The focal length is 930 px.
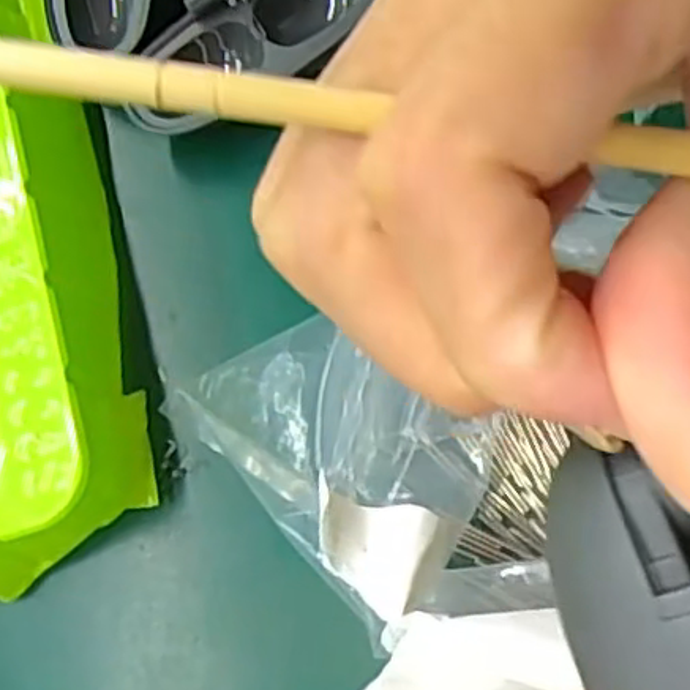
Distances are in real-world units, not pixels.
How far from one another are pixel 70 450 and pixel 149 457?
2.7 cm

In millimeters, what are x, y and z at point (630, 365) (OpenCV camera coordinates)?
(30, 2, 95)

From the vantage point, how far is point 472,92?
8.7cm

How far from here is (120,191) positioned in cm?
22.4

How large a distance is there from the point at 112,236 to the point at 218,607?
95mm

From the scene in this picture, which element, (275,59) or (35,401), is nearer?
(35,401)

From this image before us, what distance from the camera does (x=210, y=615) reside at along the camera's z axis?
9.31 inches

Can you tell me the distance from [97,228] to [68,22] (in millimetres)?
50

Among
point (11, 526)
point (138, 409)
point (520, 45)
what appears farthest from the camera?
point (138, 409)

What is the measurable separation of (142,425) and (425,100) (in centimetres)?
13.1

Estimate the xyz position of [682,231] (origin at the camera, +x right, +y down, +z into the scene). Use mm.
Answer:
(38, -13, 100)

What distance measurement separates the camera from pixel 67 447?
178 mm

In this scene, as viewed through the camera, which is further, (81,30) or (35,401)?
(81,30)

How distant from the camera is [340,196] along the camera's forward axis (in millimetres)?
104

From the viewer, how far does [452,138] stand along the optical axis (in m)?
0.087

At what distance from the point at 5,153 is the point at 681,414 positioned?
0.152 metres

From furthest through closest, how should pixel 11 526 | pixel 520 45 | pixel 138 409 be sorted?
pixel 138 409 > pixel 11 526 > pixel 520 45

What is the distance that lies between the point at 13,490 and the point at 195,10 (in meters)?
0.112

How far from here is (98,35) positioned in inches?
8.53

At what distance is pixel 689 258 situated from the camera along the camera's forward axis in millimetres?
98

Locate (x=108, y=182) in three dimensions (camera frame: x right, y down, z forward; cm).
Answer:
(-5.6, -3.9, 22.2)

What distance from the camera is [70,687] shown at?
21.7 cm

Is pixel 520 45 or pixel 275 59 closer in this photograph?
pixel 520 45
